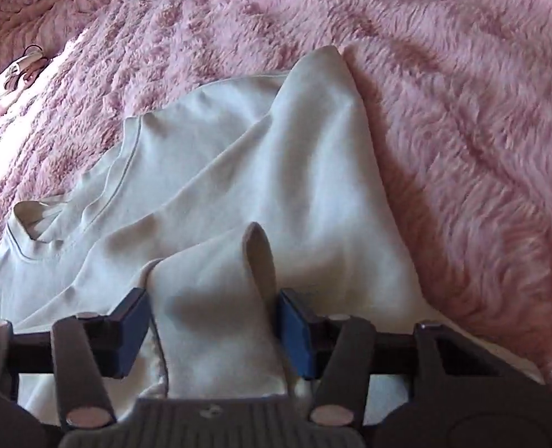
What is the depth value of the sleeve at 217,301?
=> 14.0 centimetres
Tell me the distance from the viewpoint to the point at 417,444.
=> 5.2 centimetres
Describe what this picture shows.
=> A dark two-fingered gripper is at a pale, partly folded garment that lies on fluffy pink fabric.
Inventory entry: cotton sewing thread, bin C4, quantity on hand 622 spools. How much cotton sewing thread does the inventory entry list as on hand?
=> The entry lists 622 spools on hand.
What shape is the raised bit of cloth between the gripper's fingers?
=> It is a raised fold that comes to a rounded peak at the top.
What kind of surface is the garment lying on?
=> A fluffy pink blanket
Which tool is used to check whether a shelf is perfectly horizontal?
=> A spirit level
